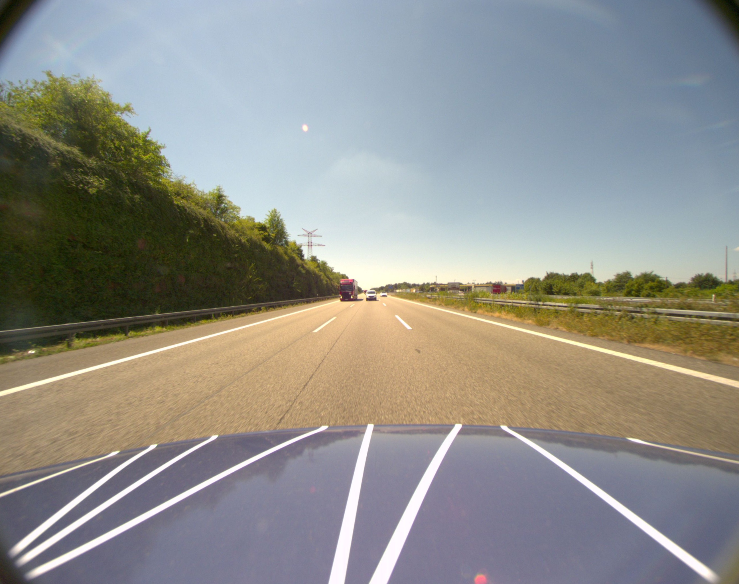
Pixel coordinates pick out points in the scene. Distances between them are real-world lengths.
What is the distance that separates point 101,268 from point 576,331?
20.2 metres

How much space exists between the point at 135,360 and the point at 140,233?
1203 centimetres

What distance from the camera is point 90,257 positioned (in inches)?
473

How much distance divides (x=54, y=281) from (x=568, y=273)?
96287mm

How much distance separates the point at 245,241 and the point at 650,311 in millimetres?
30053

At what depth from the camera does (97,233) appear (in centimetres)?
1245

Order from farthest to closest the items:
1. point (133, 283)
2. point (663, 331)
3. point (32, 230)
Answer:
1. point (133, 283)
2. point (32, 230)
3. point (663, 331)

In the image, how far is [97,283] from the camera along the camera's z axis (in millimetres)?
12061

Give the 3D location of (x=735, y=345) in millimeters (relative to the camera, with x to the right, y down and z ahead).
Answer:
(7887, 1085, 5619)

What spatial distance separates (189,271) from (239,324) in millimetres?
7563

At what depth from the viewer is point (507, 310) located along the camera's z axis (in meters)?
14.5

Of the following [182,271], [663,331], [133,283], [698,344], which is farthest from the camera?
[182,271]

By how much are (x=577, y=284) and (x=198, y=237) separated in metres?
76.2

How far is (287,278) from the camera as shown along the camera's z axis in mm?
40286

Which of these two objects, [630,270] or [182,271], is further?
[630,270]

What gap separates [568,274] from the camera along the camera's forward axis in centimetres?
7570

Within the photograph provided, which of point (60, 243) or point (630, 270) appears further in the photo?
point (630, 270)

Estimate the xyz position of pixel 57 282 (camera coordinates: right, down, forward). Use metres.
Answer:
(-12.64, -0.50, 10.48)

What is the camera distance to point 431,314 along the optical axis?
16681mm

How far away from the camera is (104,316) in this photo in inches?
451

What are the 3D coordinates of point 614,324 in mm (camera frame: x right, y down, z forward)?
(7100, 856, 7570)

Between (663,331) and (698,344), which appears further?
(663,331)

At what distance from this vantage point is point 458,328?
1033 centimetres
